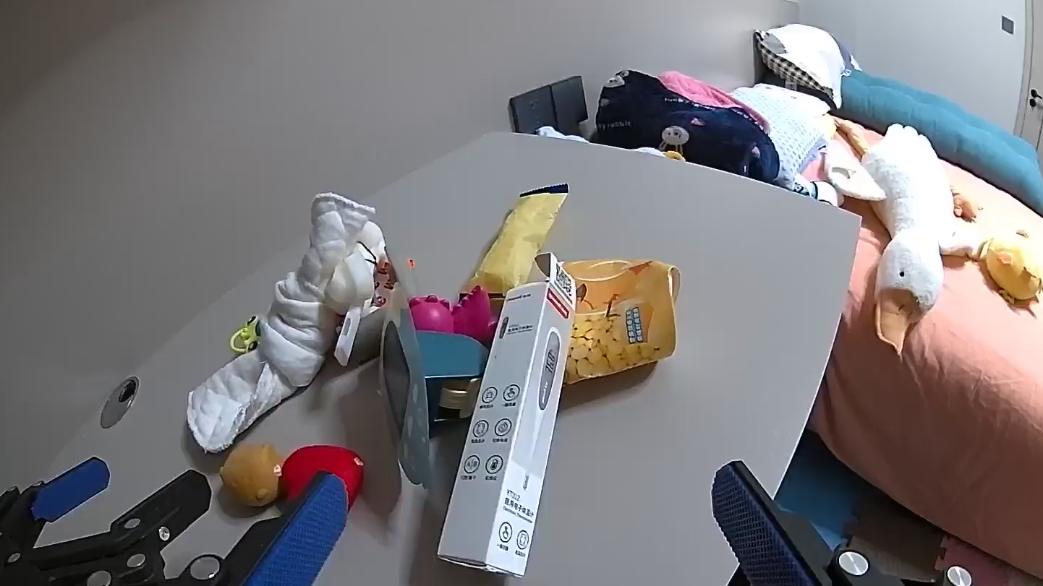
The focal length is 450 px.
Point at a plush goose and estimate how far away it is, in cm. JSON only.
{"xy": [902, 287], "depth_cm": 54.4}
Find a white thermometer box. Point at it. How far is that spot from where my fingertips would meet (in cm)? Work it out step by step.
Where the fingertips would meet: at (533, 468), depth ≈ 12.9 cm
White thermometer box: at (488, 532), depth ≈ 15.5 cm
Forward = object depth − fingertip depth = 15.5 − 12.9 = 2.6 cm
Right of the fingertips ≈ -1.7 cm
Down from the fingertips ≈ 3.3 cm
Total distance = √(forward² + right² + down²) = √(2.6² + (-1.7)² + 3.3²) = 4.5 cm
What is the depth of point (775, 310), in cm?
25.9
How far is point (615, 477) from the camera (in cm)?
19.9
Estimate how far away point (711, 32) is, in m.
0.97
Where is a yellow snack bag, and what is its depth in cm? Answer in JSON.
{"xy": [625, 300], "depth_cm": 22.9}
